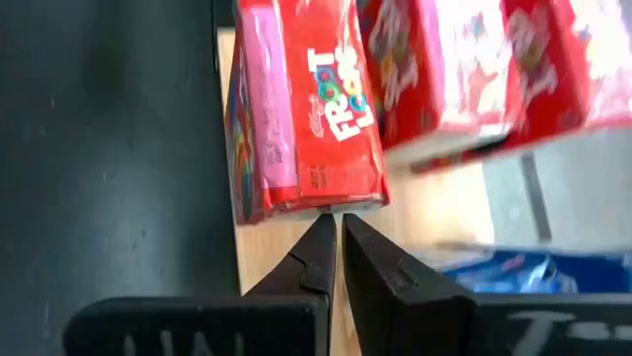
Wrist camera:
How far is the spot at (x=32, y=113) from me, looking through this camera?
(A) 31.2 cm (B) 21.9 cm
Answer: B
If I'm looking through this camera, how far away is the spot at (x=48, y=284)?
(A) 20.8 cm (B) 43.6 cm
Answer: A
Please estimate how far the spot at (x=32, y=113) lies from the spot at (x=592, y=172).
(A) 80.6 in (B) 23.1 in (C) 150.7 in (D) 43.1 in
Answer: A
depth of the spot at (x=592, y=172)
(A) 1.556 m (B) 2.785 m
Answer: A
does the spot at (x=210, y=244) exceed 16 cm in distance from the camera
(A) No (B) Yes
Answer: B
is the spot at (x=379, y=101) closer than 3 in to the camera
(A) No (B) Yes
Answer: A
